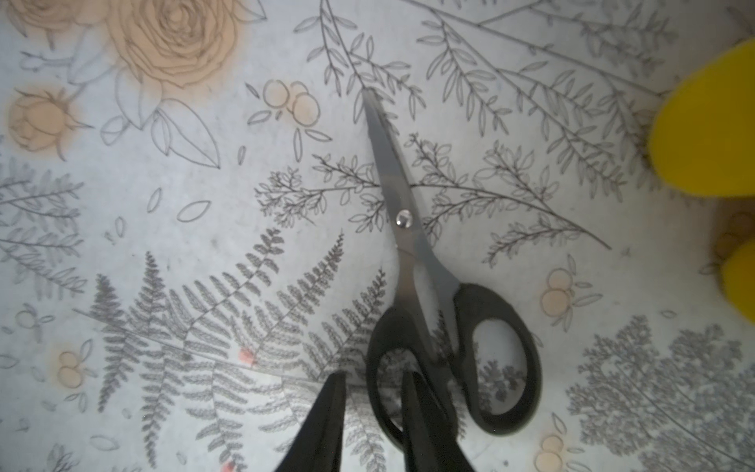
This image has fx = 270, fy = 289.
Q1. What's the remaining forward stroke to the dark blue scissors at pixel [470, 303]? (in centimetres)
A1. 0.8 cm more.

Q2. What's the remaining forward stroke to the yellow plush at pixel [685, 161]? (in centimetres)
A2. 1.5 cm more.

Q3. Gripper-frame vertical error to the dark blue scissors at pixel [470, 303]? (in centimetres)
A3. The up/down offset of the dark blue scissors at pixel [470, 303] from the tool axis, in the tool frame, is 2.9 cm up.

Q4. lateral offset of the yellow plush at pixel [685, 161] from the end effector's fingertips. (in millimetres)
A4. Roughly 89 mm right for the yellow plush at pixel [685, 161].

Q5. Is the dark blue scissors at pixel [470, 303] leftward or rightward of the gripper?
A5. The answer is right.

